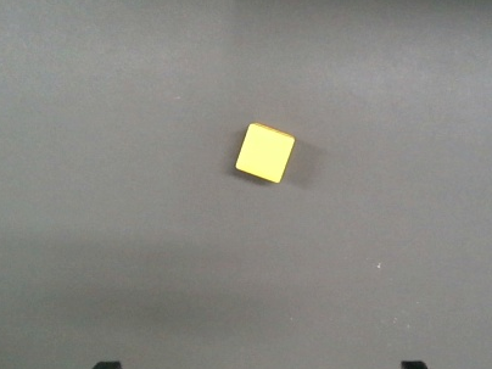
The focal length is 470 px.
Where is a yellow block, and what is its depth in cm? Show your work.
Location: (264, 154)
Edge pixels: (256, 176), (273, 129)
Size in the image = √((273 − 256)² + (176 − 129)²) = 50 px
True size ≈ 5.3 cm
Distance from the camera = focal length × true size ÷ size in the image = 470 × 5.3 ÷ 50 = 49.8 cm
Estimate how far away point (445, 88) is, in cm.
53.3
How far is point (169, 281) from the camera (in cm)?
58.1
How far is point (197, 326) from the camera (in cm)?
59.2
